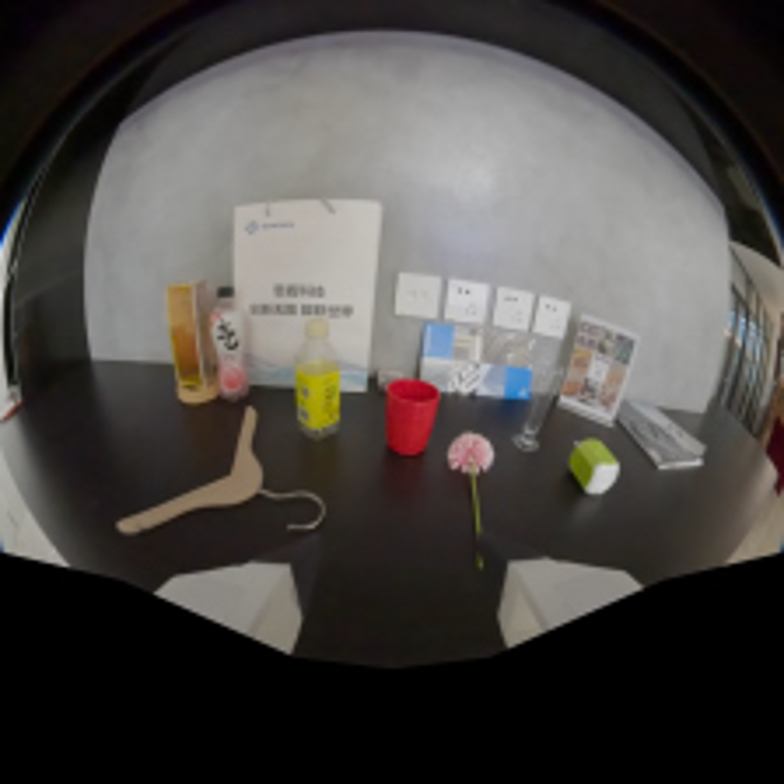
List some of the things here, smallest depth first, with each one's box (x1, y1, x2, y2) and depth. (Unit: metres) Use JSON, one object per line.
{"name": "wooden clothes hanger", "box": [116, 406, 326, 536], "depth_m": 0.338}
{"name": "green and white container", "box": [570, 438, 620, 494], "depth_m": 0.349}
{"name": "red plastic cup", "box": [385, 378, 441, 455], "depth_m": 0.385}
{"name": "yellow drink bottle", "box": [294, 318, 340, 438], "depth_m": 0.397}
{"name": "pink flower", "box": [448, 434, 494, 476], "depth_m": 0.401}
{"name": "clear glass vase", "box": [511, 368, 564, 452], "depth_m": 0.412}
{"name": "pink drink bottle", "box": [210, 287, 248, 402], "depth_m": 0.451}
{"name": "white paper bag", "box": [234, 200, 382, 392], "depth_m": 0.463}
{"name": "blue and white box", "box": [420, 322, 532, 399], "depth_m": 0.615}

